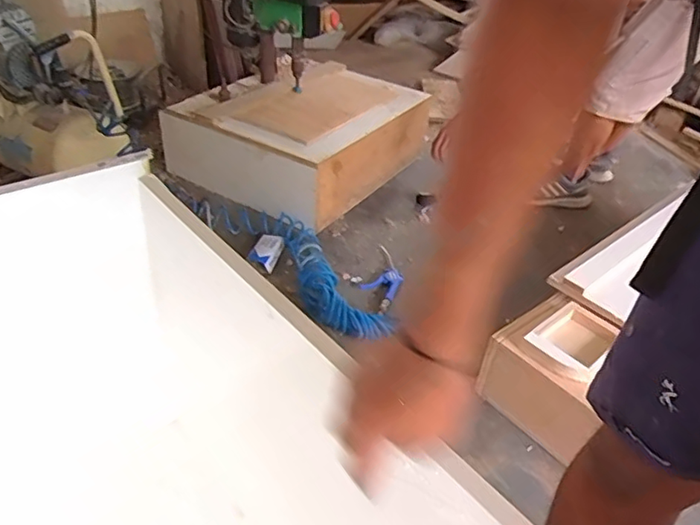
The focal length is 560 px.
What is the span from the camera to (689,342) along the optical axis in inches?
17.62

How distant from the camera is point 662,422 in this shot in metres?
0.479

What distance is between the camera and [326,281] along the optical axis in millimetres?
1365

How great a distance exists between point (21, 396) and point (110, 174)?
338mm

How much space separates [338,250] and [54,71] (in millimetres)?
839

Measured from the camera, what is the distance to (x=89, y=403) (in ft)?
2.713

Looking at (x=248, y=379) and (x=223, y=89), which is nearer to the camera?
(x=248, y=379)

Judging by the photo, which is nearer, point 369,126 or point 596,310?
point 596,310

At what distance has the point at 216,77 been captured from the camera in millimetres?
2191

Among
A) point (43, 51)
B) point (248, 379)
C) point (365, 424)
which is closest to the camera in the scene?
point (365, 424)

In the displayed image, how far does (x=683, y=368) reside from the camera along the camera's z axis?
45.7 cm

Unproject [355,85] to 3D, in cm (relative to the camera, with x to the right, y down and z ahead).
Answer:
(1.8, -63.0, 198.3)

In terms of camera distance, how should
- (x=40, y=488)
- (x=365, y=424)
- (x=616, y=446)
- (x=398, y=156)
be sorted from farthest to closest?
(x=398, y=156)
(x=40, y=488)
(x=616, y=446)
(x=365, y=424)

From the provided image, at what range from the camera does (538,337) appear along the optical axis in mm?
1065

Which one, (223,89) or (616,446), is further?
(223,89)

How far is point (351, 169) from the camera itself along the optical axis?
1652 millimetres

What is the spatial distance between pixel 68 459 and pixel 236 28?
1466 mm

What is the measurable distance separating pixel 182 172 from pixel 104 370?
3.162 ft

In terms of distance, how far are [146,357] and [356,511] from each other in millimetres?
440

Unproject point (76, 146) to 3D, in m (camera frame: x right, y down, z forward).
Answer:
(-0.741, -0.316, 1.516)

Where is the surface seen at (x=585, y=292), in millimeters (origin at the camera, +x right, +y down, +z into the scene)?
(483, 62, 1144)

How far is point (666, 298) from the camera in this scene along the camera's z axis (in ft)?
1.497

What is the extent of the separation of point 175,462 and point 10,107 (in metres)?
1.171
